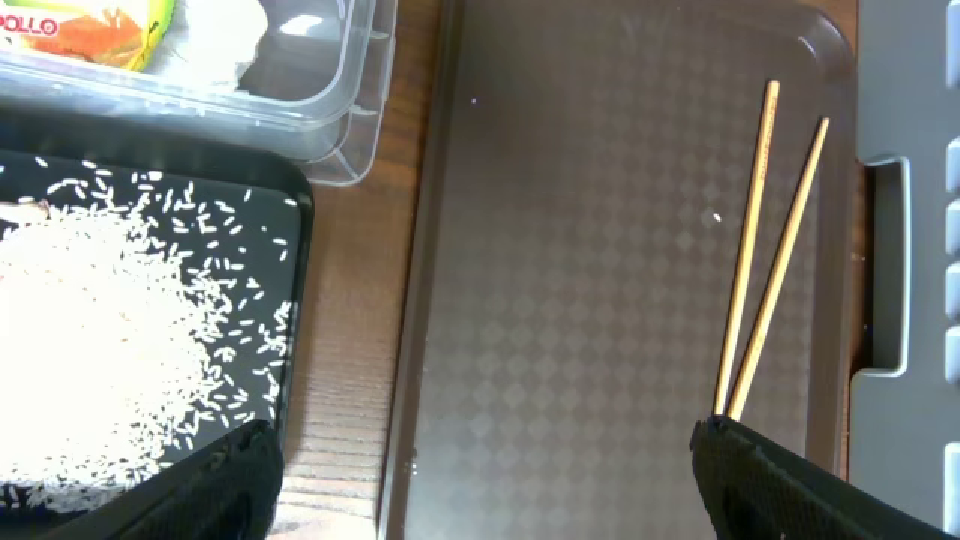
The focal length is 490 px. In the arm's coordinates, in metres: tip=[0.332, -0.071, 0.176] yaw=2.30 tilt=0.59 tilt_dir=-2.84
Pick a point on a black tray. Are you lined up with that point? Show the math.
Black tray: at (62, 140)
Spot straight below the gripper: (393, 355)
Error right in the picture ≈ -0.159 m
Error up in the picture ≈ 0.103 m
Picture right, in the arm's axes = (cos(yaw), sin(yaw)) = (cos(2.30), sin(2.30)) = (-0.666, 0.746)
Picture up, in the arm's axes = (-sin(yaw), cos(yaw)) = (-0.746, -0.666)
Move = error right × picture right + error up × picture up = -0.159 × (-0.666, 0.746) + 0.103 × (-0.746, -0.666) = (0.029, -0.187) m
Goal = tip + move = (0.332, -0.071) + (0.029, -0.187) = (0.361, -0.258) m
Distance to move = √(0.029² + (-0.187)²) = 0.189 m
Lined up (within 0.02 m)? 0.189 ≥ 0.02, so no
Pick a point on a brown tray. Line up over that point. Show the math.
Brown tray: at (594, 120)
Spot straight below the gripper: (393, 355)
Error right in the picture ≈ 0.122 m
Error up in the picture ≈ 0.146 m
Picture right, in the arm's axes = (cos(yaw), sin(yaw)) = (cos(2.30), sin(2.30)) = (-0.666, 0.746)
Picture up, in the arm's axes = (-sin(yaw), cos(yaw)) = (-0.746, -0.666)
Move = error right × picture right + error up × picture up = 0.122 × (-0.666, 0.746) + 0.146 × (-0.746, -0.666) = (-0.190, -0.006) m
Goal = tip + move = (0.332, -0.071) + (-0.190, -0.006) = (0.142, -0.077) m
Distance to move = √((-0.190)² + (-0.006)²) = 0.190 m
Lined up before moving (within 0.02 m)? 0.190 ≥ 0.02, so no
